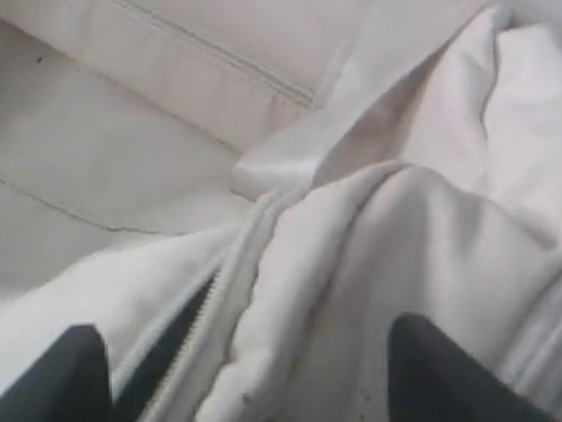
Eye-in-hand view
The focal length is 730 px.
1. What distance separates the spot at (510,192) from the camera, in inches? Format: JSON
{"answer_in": 8.1}
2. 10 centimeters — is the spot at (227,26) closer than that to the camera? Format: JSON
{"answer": false}
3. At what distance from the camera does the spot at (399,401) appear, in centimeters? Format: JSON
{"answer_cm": 11.3}
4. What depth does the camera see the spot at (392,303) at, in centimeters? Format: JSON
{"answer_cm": 18.3}
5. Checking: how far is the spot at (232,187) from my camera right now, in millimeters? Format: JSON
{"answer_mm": 307}
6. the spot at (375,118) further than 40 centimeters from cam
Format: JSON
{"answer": false}
